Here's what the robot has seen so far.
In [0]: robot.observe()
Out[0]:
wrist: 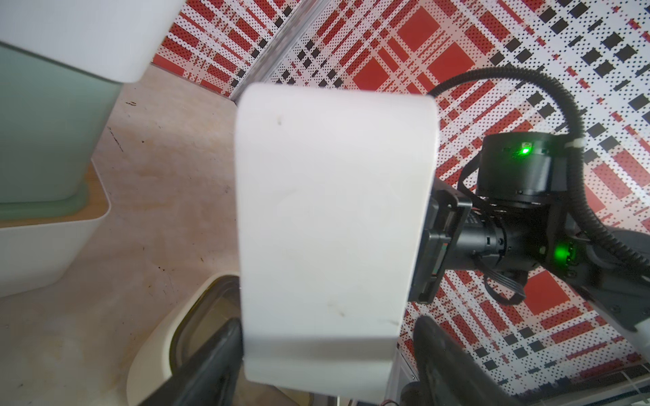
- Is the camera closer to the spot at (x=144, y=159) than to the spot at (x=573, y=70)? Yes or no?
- yes
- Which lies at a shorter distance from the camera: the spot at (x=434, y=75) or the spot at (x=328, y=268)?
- the spot at (x=328, y=268)
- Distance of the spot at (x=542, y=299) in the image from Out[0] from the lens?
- 46.5 cm
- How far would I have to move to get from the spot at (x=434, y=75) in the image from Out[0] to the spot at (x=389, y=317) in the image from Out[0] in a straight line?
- 58.2 cm
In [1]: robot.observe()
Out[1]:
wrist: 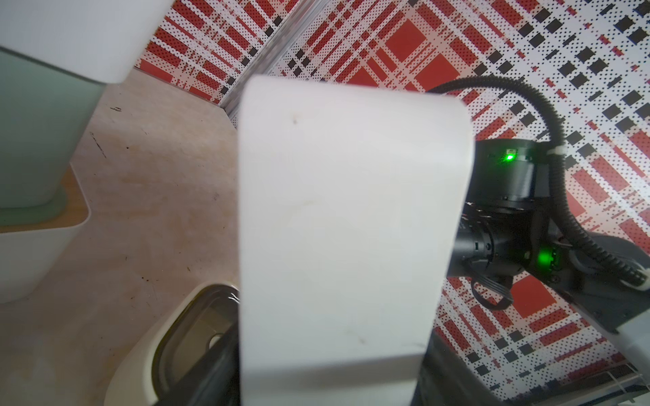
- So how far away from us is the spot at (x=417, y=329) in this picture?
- 6.5 cm
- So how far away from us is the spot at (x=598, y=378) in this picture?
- 43.2 cm
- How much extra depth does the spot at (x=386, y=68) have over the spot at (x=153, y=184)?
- 23.2 cm
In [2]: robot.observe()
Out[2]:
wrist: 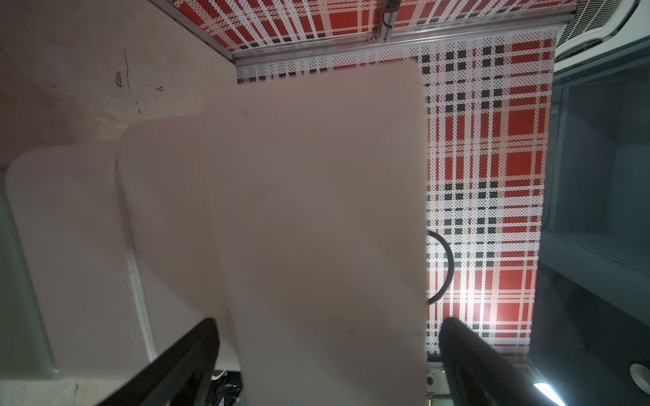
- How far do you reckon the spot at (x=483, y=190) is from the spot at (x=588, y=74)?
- 221.2 cm
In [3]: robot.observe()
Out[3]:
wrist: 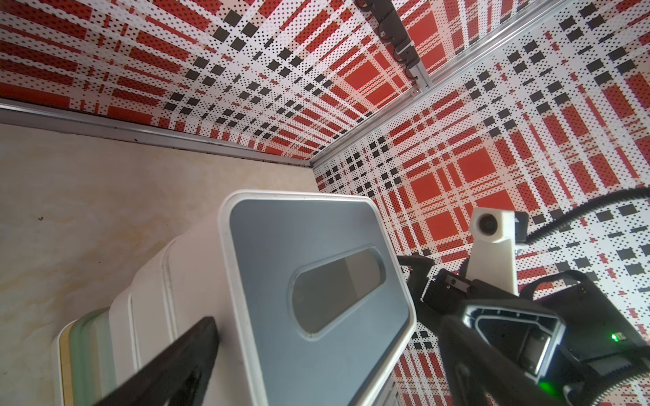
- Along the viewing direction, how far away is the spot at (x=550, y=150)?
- 52.9 cm
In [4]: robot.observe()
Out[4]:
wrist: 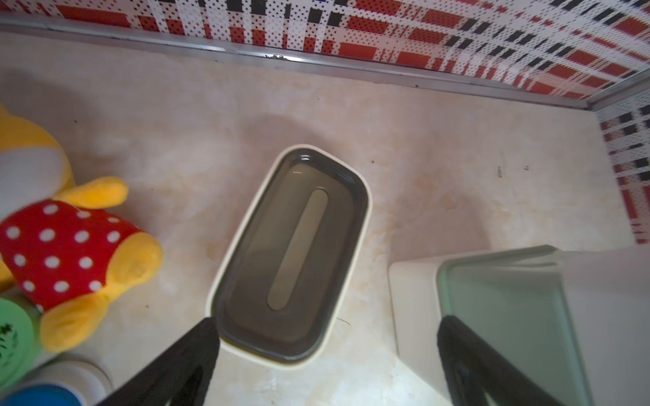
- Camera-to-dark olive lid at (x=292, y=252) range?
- 22.8 cm
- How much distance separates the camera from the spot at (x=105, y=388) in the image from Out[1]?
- 18.4 cm
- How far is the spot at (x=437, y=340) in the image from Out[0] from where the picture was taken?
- 7.9 cm
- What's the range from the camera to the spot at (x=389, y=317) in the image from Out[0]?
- 7.2 cm
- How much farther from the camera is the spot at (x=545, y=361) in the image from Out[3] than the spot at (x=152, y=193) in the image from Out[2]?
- 7.3 cm
